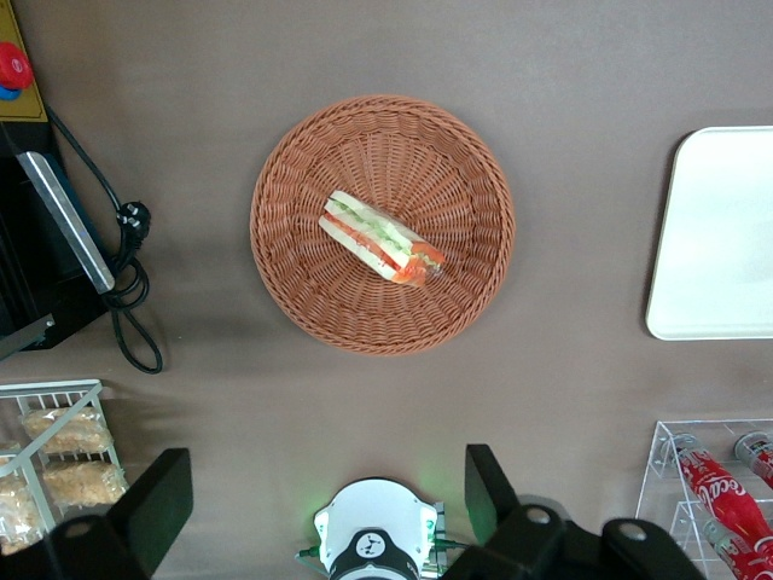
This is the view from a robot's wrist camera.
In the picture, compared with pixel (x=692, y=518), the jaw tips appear higher.
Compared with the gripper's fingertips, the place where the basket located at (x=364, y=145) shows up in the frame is higher.
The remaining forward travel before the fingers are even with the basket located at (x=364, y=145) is 399mm.
